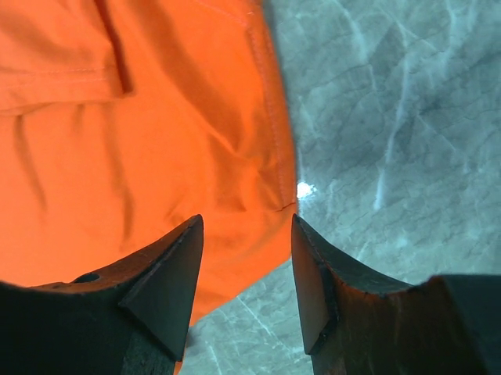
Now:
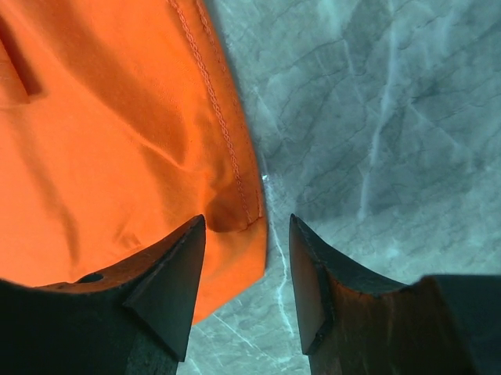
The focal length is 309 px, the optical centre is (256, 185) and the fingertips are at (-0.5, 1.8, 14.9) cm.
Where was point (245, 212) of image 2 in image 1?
[282, 195]
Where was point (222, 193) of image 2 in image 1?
[266, 177]
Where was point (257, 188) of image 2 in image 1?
[292, 177]
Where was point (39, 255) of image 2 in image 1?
[96, 230]
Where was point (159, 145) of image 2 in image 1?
[222, 134]
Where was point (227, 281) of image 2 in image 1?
[257, 262]
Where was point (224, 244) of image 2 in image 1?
[261, 222]
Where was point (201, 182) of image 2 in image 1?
[250, 167]
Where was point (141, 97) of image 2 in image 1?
[212, 97]
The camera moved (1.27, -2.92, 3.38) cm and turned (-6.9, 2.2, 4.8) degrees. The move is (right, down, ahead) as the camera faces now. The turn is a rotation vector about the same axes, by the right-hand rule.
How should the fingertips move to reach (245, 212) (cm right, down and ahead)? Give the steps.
In image 1: (282, 195)
Lens distortion: small
Corrected for the turn = (282, 195) rotated by (6.9, -2.2, -4.8) degrees = (269, 156)
Disparity in y = 156 − 212 = -56 px
Pixels from centre = 156 − 185 = -29 px
Depth = (focal length × move down − pixels from centre × move ahead) / disparity = (309 × (-2.92) − (-29) × 3.38) / (-56) = (-902.28 − (-98.02)) / (-56) = -804.26 / (-56) = 14.4 cm
Right of the camera = (x − centre x) × depth / focal length = (245 − 256) × 14.4 / 309 = -0.5 cm
Down from the camera = (y − centre y) × depth / focal length = (212 − 185) × 14.4 / 309 = 1.3 cm
Offset = (right, down, depth) − fingertips = (-0.5, 1.3, 14.4) − (-0.5, 1.8, 14.9) = (0.0, -0.5, -0.5) cm
Between the fingers? yes
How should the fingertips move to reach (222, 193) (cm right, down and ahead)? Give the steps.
In image 1: (266, 177)
Lens distortion: small
Corrected for the turn = (266, 177) rotated by (6.9, -2.2, -4.8) degrees = (252, 139)
Disparity in y = 139 − 193 = -54 px
Pixels from centre = 139 − 185 = -46 px
Depth = (focal length × move down − pixels from centre × move ahead) / disparity = (309 × (-2.92) − (-46) × 3.38) / (-54) = (-902.28 − (-155.48)) / (-54) = -746.8 / (-54) = 13.8 cm
Right of the camera = (x − centre x) × depth / focal length = (222 − 256) × 13.8 / 309 = -1.5 cm
Down from the camera = (y − centre y) × depth / focal length = (193 − 185) × 13.8 / 309 = 0.4 cm
Offset = (right, down, depth) − fingertips = (-1.5, 0.4, 13.8) − (-0.5, 1.8, 14.9) = (-1.0, -1.4, -1.1) cm
Between the fingers? no
